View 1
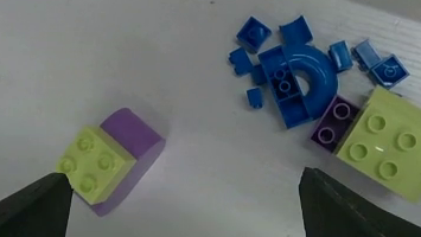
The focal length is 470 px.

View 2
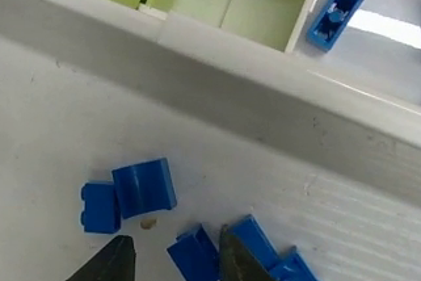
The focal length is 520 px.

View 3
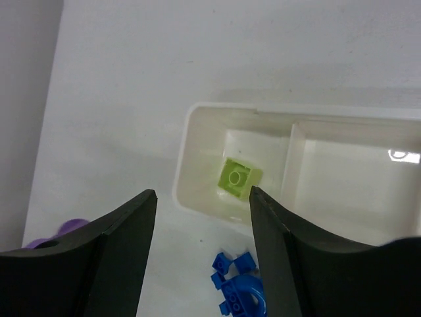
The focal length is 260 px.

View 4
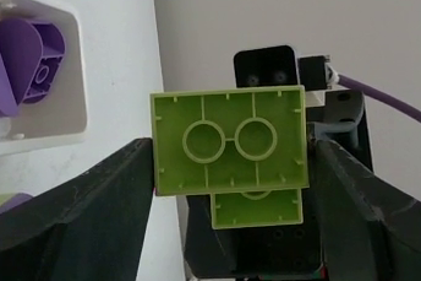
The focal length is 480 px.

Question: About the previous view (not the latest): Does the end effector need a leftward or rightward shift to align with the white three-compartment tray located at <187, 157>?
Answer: Left.

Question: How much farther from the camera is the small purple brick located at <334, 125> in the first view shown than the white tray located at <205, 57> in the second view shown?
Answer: 17.2 centimeters.

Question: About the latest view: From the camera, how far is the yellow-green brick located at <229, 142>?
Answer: 14.9 centimeters.

